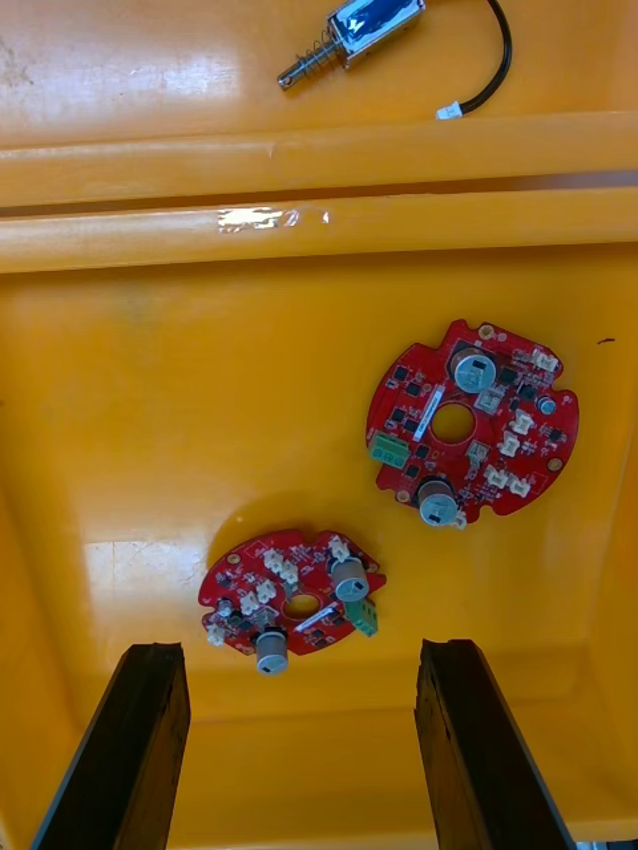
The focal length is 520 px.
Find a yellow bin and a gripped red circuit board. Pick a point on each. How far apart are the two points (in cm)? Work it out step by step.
Yellow bin: pixel (196, 306), depth ≈ 21.8 cm
Gripped red circuit board: pixel (521, 434), depth ≈ 23.0 cm
Difference in the image plane ≈ 15.1 cm
Depth difference = 23.0 − 21.8 = 1.2 cm
Distance = √(difference in the image plane² + depth difference²) = √(15.1² + 1.2²) = 15.1 cm
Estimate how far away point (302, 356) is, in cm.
22.8
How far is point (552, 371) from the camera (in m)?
0.22
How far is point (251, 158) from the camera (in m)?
0.14
